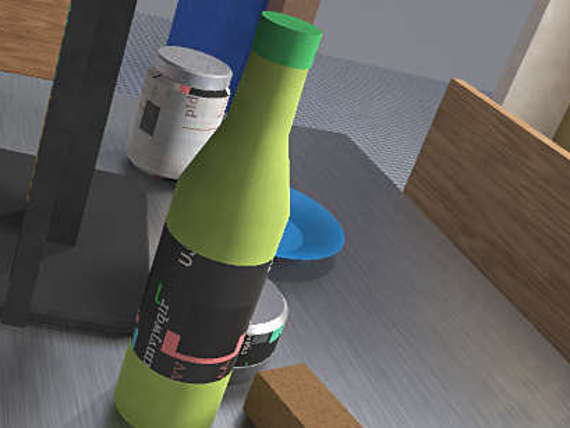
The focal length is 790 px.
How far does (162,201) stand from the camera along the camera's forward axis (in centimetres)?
68.5

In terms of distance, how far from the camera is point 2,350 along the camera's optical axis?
452 millimetres

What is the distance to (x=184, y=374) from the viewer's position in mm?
415

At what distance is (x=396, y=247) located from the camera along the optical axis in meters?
0.760

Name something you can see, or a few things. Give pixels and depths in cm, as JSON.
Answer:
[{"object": "jar", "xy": [177, 110], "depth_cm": 68.9}, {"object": "box", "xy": [305, 425], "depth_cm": 43.7}, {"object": "bottle", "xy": [218, 244], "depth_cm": 38.2}]

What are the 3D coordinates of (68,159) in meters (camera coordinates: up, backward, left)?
(0.036, -0.524, 0.145)

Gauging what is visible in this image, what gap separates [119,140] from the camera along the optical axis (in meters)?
0.772

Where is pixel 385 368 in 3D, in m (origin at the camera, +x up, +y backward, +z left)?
(-0.110, -0.568, -0.071)

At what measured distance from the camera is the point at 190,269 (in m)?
0.391

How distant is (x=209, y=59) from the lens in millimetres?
728

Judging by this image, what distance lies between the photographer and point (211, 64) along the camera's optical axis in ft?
2.338

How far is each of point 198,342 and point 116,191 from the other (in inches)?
10.83
